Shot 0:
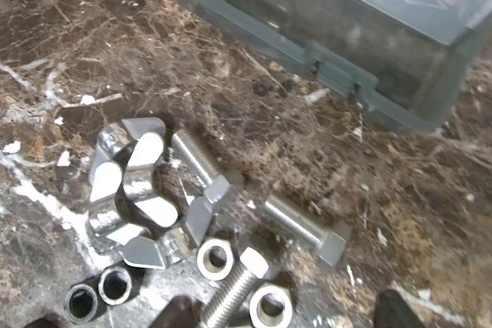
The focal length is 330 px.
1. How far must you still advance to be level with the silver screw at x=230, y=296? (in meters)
0.058 metres
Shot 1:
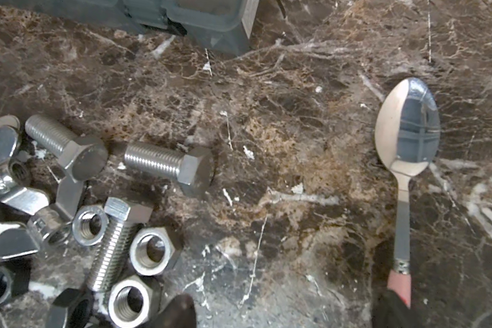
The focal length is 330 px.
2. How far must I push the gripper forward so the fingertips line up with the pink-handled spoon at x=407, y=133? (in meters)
0.089 metres
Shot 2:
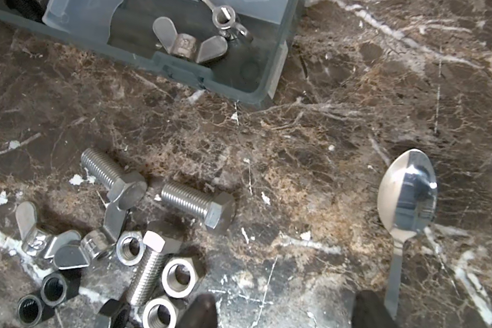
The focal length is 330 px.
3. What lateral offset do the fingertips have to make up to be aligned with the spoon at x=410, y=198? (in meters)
0.076 metres right
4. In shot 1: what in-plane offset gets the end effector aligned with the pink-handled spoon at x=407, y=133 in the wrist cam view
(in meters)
0.066 metres right, 0.006 metres up
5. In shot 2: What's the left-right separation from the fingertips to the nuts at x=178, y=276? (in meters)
0.073 metres left
